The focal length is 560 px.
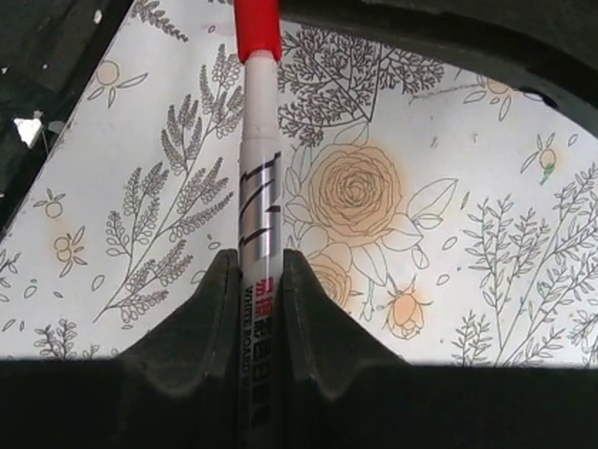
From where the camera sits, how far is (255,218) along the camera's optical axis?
123 millimetres

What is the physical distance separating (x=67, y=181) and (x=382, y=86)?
0.12 m

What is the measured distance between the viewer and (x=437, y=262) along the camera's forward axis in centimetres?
23.7

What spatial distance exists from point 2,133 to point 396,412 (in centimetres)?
19.6

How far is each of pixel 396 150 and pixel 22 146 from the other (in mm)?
141

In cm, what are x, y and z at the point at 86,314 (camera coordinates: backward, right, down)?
(-20.3, -7.8, 3.3)

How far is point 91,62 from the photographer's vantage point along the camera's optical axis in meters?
0.19

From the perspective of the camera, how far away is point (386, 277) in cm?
23.2

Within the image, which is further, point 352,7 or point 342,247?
point 342,247

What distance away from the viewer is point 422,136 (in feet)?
0.74

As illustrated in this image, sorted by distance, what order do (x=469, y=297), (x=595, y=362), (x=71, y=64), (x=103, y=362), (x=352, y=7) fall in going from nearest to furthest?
(x=103, y=362), (x=352, y=7), (x=71, y=64), (x=469, y=297), (x=595, y=362)

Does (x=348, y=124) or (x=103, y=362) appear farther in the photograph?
(x=348, y=124)

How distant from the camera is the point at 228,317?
0.312ft

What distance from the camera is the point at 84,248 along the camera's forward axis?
19.9 centimetres

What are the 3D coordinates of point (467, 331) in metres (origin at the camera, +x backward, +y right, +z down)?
(-0.246, 0.072, 0.045)

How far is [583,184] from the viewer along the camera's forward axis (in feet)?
0.82

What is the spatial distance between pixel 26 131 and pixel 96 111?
2.5cm

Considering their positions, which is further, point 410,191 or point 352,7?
point 410,191

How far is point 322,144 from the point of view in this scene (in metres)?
0.22

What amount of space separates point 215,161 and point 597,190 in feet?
0.56

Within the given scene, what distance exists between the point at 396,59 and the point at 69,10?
0.12 m

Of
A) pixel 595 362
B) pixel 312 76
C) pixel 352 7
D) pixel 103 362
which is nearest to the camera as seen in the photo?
pixel 103 362

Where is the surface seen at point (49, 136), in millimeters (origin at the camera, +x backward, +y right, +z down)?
(-192, -89, -31)
